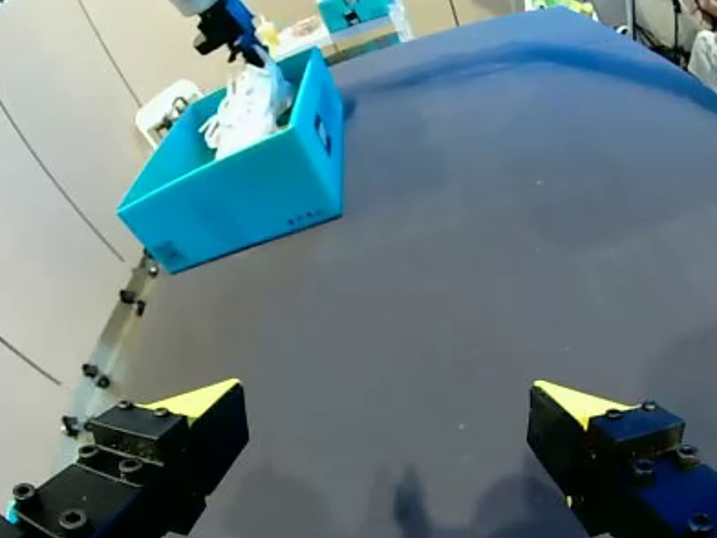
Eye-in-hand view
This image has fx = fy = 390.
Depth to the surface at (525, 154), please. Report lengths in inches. The surface at (525, 154) sits about 17.5 inches away.
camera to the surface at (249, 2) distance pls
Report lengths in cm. 204.8 centimeters or so.
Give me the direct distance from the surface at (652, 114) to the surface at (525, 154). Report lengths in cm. approx 22.0 centimeters
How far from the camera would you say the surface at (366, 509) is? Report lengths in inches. It's roughly 10.2 inches from the lens.
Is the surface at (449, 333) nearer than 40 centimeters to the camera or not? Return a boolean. true
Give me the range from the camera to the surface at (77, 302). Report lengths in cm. Its depth is about 167.8 centimeters.
